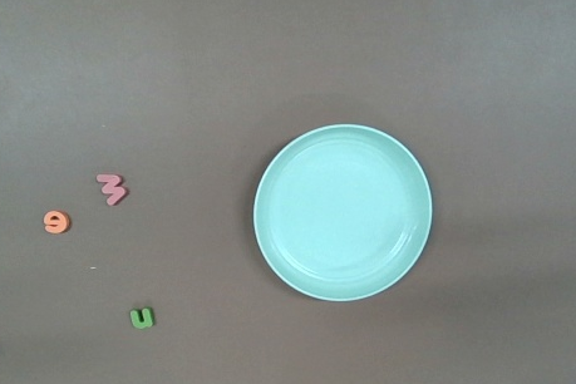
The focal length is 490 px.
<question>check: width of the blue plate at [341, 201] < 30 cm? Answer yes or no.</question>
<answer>Yes.</answer>
